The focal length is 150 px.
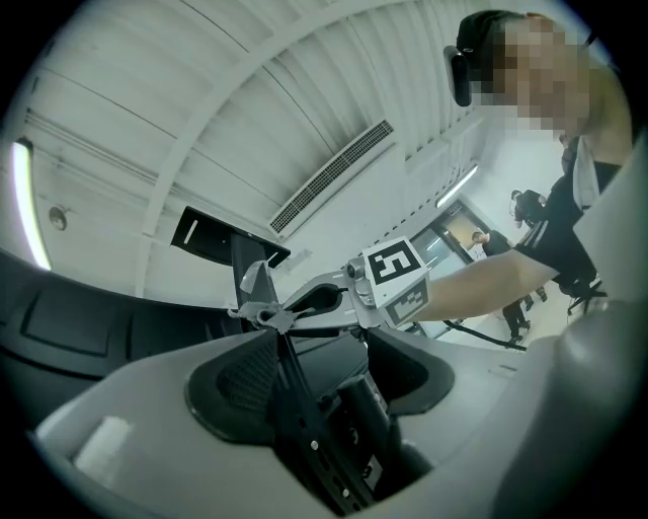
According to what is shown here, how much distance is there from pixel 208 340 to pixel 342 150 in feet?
4.547

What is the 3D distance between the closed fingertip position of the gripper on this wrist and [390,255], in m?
0.112

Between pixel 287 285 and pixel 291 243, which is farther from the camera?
pixel 287 285

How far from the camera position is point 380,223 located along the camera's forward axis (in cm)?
274.6

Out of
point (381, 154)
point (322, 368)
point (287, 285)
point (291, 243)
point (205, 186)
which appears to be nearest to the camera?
point (322, 368)

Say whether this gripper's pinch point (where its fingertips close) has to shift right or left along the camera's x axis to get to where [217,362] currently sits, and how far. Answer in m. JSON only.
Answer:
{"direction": "left", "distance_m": 0.049}

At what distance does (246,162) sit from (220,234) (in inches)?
44.40

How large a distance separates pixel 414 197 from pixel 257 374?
3.234 metres

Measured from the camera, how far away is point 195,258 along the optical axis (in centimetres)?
141.7

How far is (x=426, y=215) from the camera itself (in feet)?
10.000

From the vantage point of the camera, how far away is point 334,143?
3.995 feet

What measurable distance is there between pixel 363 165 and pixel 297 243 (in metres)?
1.031

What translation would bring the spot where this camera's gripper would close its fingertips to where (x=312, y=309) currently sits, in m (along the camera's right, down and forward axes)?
(-0.023, 0.024, 0.106)

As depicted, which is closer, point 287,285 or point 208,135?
point 208,135

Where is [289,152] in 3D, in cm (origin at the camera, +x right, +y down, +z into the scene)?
(-28.4, -88.1, 113.2)

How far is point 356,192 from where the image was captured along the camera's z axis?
1.416m

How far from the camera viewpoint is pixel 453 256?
279.9 centimetres

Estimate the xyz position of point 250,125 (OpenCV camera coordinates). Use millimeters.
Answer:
(-517, -946, 838)

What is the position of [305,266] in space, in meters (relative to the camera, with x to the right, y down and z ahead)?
(-0.307, 0.163, 2.664)

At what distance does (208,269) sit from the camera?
1605 millimetres

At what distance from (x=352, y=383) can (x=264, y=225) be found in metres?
1.692

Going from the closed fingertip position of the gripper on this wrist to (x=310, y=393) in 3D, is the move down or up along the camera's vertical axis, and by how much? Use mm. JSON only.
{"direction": "down", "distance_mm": 132}

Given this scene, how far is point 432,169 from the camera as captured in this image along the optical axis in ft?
6.718

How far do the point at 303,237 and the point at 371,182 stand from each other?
0.895 m

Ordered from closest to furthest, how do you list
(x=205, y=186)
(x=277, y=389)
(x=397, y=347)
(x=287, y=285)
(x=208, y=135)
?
(x=397, y=347) → (x=277, y=389) → (x=208, y=135) → (x=205, y=186) → (x=287, y=285)

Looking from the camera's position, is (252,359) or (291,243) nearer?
(252,359)

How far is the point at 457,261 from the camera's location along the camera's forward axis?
2.729 metres
